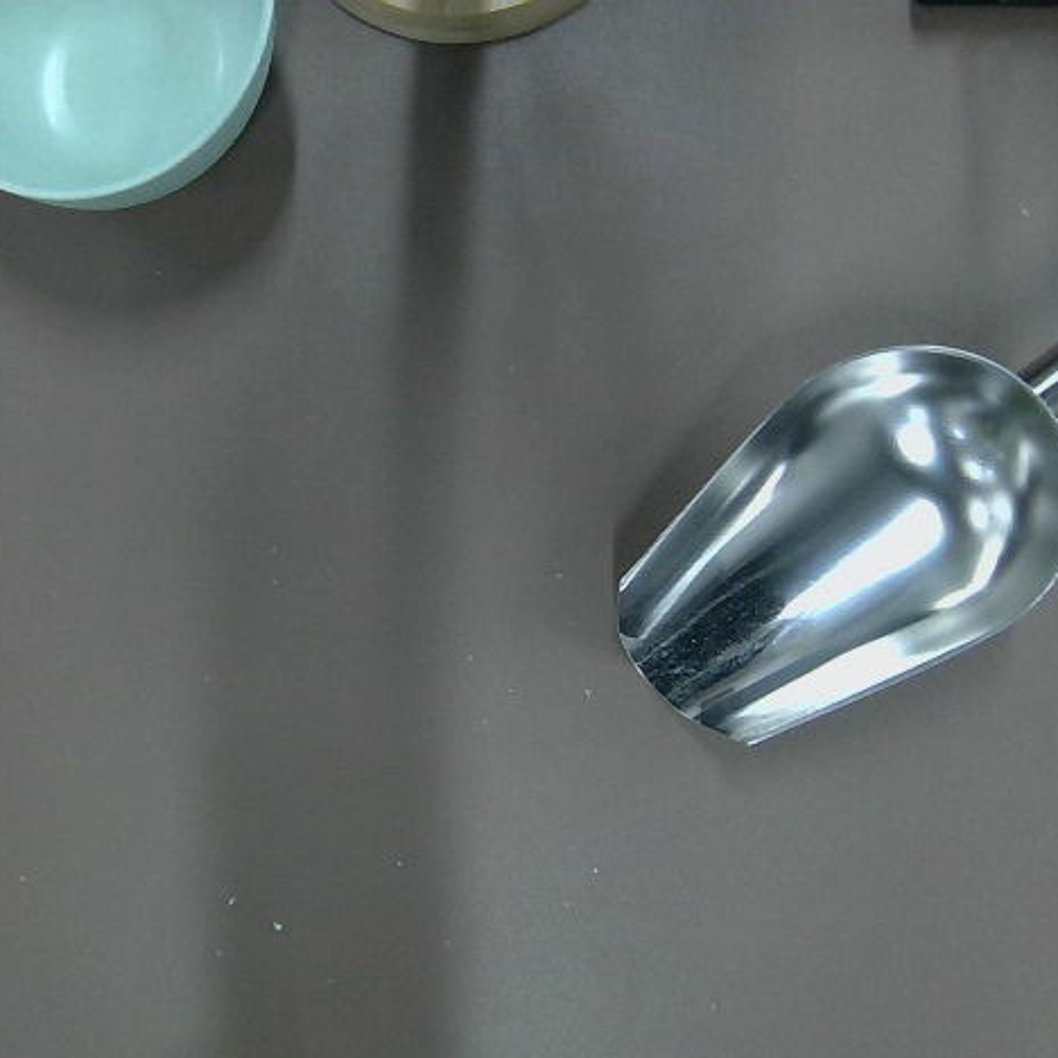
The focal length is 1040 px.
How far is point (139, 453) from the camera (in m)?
0.396
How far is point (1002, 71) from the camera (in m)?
0.361
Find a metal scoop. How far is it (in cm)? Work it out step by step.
Location: (896, 514)
Edge pixels: (816, 377), (943, 657)
Span in pixels = √((943 - 816)² + (657 - 377)²) = 307 px
Actual span ≈ 9.7 cm
Depth = focal length × actual span / span in pixels = 1040 × 9.7 / 307 = 32.9 cm
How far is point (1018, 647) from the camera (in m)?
0.355
